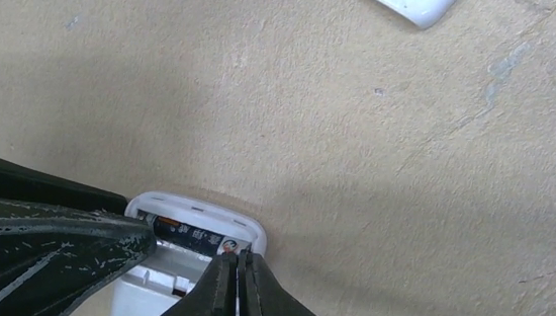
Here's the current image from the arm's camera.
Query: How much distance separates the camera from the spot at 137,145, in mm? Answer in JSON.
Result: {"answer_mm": 169}
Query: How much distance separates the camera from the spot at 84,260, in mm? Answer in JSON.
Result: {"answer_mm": 133}
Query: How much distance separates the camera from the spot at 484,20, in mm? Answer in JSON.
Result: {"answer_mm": 139}
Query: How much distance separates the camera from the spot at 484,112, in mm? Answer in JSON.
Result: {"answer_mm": 143}
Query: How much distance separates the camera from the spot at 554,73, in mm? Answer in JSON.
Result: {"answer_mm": 138}
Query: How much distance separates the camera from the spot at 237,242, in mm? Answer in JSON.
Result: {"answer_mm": 156}
